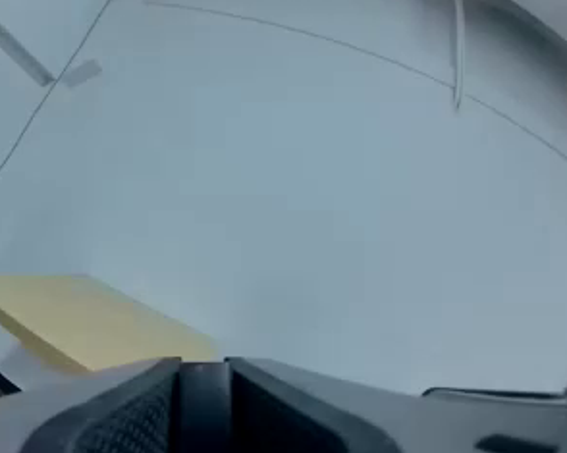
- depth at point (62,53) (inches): 36.1
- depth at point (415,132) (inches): 50.1
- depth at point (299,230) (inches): 44.7
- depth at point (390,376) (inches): 43.8
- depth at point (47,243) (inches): 37.7
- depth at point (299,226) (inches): 44.8
